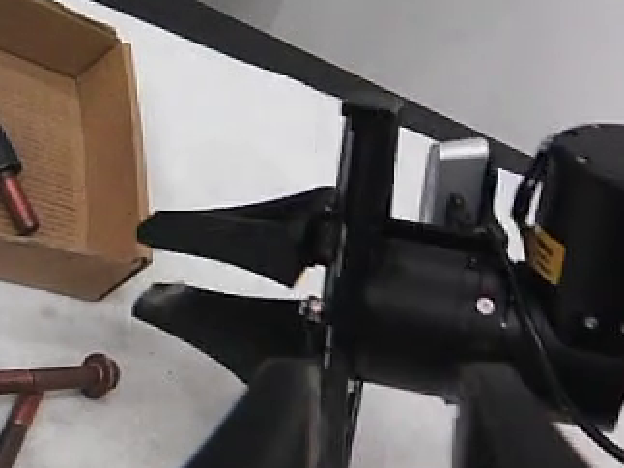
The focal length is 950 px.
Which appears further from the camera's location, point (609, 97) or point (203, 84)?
point (609, 97)

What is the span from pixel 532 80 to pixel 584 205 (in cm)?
81.1

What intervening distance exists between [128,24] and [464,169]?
30.9 centimetres

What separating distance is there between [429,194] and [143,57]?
10.97 inches

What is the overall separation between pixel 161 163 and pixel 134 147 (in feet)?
0.240

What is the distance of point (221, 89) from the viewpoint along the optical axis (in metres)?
0.655

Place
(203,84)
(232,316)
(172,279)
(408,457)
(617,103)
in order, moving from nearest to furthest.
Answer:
(232,316)
(172,279)
(408,457)
(203,84)
(617,103)

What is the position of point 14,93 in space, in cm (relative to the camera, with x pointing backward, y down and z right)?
(-51.6, -7.5, -15.7)

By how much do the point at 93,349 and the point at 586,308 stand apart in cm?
24.1

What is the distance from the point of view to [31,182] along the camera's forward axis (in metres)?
0.490

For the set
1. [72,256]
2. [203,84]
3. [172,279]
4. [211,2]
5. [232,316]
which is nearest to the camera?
[232,316]

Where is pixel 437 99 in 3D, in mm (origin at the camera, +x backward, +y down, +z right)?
(-1202, -172, 160)

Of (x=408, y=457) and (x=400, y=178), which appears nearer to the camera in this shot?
(x=408, y=457)

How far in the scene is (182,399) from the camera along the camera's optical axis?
0.482 metres

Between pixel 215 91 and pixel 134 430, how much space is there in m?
0.271

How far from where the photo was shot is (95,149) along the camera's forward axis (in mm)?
519

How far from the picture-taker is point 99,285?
46.6cm

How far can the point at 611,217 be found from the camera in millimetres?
308

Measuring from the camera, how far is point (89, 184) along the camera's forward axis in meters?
0.511

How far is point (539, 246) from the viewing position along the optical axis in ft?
1.097

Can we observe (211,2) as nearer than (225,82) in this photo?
No

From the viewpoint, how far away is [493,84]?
113.5 cm

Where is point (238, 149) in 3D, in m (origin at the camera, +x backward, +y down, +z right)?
(-0.629, -0.055, -0.048)
